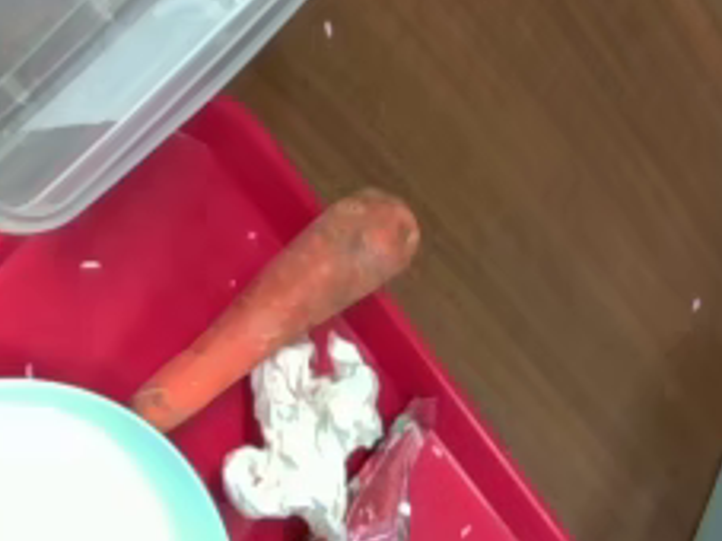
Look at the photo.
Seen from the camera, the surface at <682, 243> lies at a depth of 60 cm.
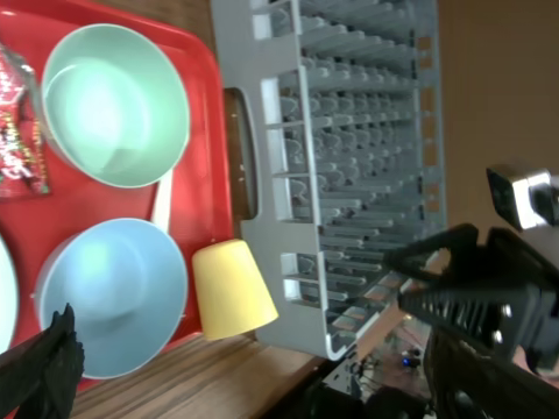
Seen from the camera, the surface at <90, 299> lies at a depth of 29 cm.
